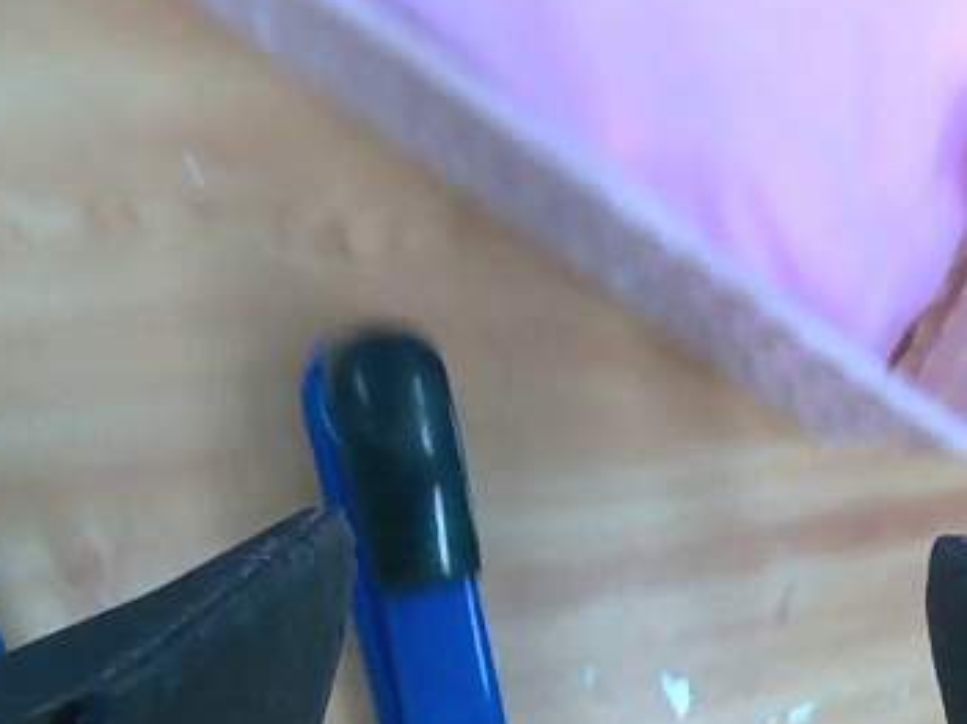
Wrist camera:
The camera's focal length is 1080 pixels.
Laterally, the blue stapler at (381, 417) lies away from the gripper tips by 2.4in to the left.
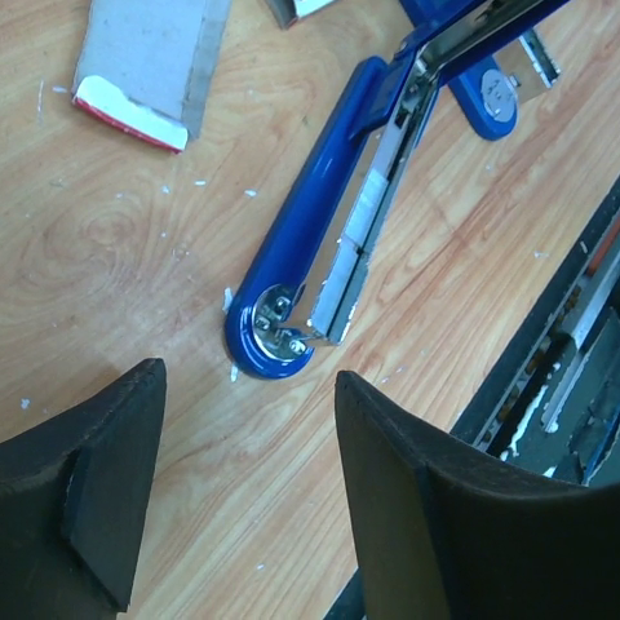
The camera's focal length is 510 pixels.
Laterally, the blue stapler at (296, 300) lies away from the gripper tips by 0.6in to the right.
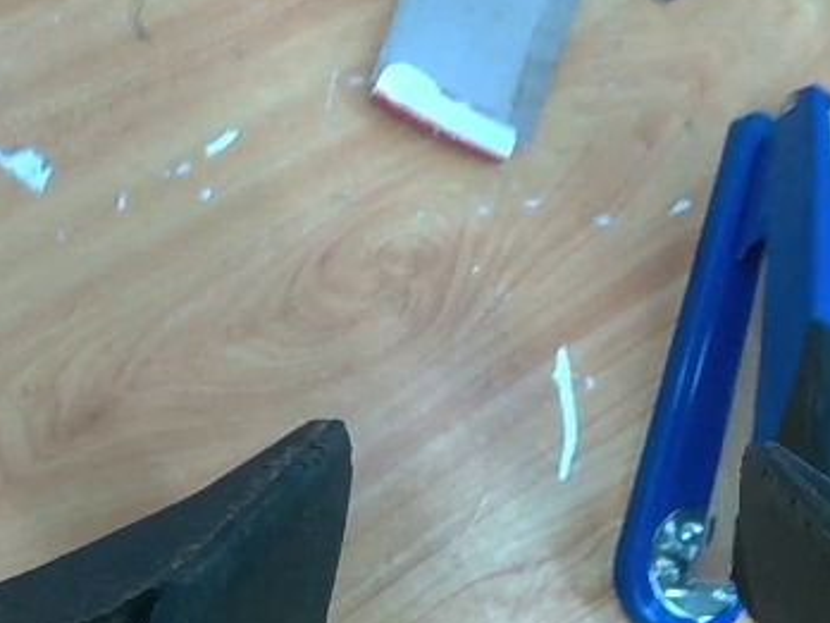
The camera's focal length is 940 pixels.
Laterally, the blue stapler at (788, 266) lies away from the gripper tips by 2.3in to the right.
